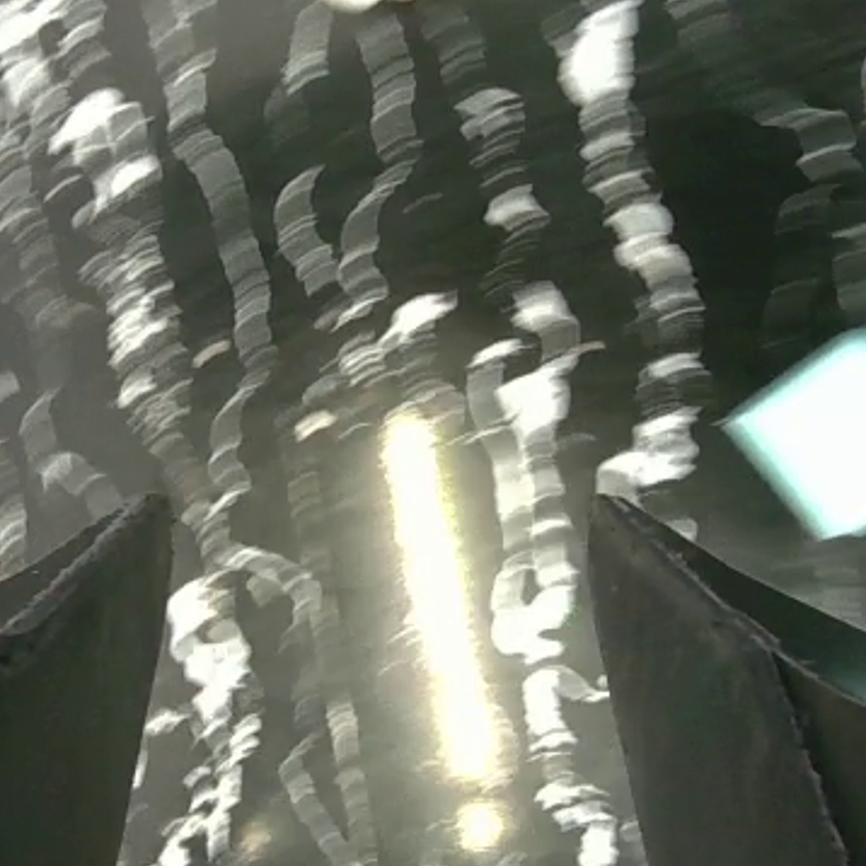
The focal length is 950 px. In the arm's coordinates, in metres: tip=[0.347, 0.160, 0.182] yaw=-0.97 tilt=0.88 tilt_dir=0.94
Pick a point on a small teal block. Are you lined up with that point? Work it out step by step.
Small teal block: at (852, 434)
Where the gripper would land if lowered straight down: (581, 429)
Error right in the picture ≈ 0.077 m
Error up in the picture ≈ 0.003 m
Picture right, in the arm's axes = (cos(yaw), sin(yaw)) = (cos(-0.97), sin(-0.97)) = (0.565, -0.825)
Picture up, in the arm's axes = (-sin(yaw), cos(yaw)) = (0.825, 0.565)
Move = error right × picture right + error up × picture up = 0.077 × (0.565, -0.825) + 0.003 × (0.825, 0.565) = (0.046, -0.062) m
Goal = tip + move = (0.347, 0.160) + (0.046, -0.062) = (0.393, 0.098) m
Length of the move = √(0.046² + (-0.062)²) = 0.077 m
Lined up (within 0.02 m)? 0.077 ≥ 0.02, so no
